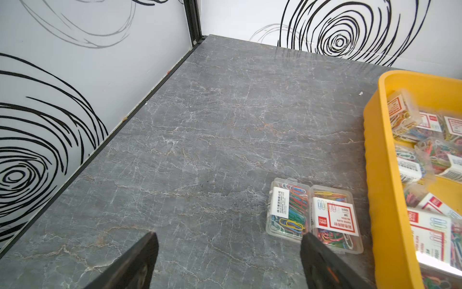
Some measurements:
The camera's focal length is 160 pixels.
the shallow yellow plastic tray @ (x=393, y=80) L/R of the jaws = right
gripper advance to level with the shallow yellow plastic tray = 22.9 centimeters
